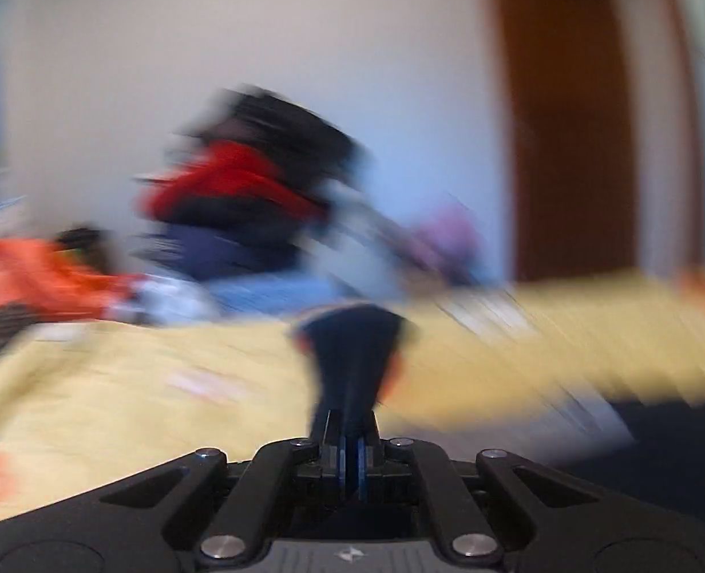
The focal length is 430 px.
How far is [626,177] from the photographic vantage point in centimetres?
201.2

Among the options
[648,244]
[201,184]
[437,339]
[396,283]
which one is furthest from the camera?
[648,244]

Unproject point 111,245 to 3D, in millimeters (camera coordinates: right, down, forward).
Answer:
(-1435, -264, 2264)

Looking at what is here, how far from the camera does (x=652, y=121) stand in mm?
1836

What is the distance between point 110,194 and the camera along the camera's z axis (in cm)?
218.3

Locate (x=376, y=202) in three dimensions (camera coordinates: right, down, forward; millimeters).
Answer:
(120, -428, 2151)

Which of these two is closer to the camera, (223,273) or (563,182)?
(223,273)

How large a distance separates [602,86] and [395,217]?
4.660ft

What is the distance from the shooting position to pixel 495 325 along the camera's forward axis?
0.46m

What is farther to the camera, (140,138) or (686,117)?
(140,138)

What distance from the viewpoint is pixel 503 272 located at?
2204 mm

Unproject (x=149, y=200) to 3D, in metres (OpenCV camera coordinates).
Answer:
(-0.810, -0.357, 1.556)

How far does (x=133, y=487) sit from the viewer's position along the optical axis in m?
0.07

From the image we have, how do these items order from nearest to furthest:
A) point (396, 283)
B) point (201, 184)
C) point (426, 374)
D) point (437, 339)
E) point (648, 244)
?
point (426, 374), point (437, 339), point (201, 184), point (396, 283), point (648, 244)

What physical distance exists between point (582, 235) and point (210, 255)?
189.6 cm

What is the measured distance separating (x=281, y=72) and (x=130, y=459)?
6.985 feet

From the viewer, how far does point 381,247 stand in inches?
69.47

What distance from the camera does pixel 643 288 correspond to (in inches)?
21.18

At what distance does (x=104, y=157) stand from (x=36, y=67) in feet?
2.84

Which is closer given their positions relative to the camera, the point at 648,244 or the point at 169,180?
the point at 169,180

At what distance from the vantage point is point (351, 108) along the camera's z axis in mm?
2033

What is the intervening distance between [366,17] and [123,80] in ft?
4.58

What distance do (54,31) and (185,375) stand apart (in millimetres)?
2892
